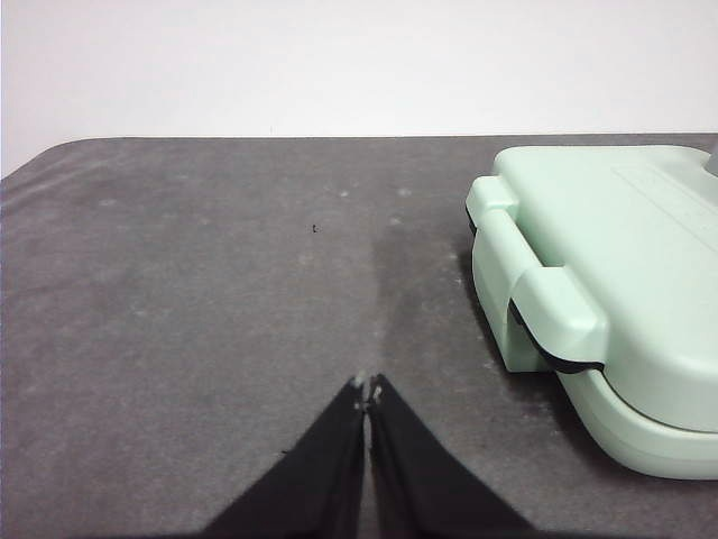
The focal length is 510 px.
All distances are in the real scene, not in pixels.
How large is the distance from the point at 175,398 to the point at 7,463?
8.1 cm

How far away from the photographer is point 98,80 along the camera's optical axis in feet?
2.141

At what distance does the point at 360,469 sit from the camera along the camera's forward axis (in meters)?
0.107

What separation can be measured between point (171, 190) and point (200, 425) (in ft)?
1.095

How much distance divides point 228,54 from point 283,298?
16.53 inches

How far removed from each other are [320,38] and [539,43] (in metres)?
0.282

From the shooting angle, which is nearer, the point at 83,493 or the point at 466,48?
the point at 83,493

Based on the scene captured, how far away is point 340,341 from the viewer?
0.327m

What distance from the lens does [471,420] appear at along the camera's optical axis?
10.77 inches

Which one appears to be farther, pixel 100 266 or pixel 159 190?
pixel 159 190

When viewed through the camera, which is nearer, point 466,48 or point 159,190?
point 159,190

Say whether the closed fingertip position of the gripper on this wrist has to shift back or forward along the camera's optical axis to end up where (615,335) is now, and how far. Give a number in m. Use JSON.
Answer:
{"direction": "forward", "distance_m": 0.091}

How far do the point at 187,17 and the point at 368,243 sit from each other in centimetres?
40.2

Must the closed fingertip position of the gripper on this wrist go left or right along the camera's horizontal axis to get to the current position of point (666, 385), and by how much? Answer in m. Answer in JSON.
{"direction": "right", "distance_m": 0.112}

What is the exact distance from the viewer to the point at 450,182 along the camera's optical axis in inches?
22.16

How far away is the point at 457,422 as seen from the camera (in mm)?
273

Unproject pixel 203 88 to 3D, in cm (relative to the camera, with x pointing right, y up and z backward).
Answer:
(-21.3, 23.6, -66.6)

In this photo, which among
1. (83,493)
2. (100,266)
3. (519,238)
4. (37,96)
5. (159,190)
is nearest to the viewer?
(83,493)

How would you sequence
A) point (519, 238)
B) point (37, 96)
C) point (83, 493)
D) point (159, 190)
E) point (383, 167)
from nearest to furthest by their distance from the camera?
point (83, 493) < point (519, 238) < point (159, 190) < point (383, 167) < point (37, 96)

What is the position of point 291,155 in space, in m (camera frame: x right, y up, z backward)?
(-0.095, 0.142, -0.634)

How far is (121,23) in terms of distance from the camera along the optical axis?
62.1cm

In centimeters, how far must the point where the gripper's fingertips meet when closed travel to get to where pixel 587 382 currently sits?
14.6

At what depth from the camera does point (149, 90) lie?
2.175 ft

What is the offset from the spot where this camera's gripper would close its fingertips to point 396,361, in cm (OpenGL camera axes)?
(1.7, -2.6, -19.0)

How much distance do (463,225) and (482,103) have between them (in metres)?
0.302

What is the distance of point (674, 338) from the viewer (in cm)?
19.7

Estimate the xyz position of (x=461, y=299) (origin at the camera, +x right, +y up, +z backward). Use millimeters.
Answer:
(68, -21, -369)
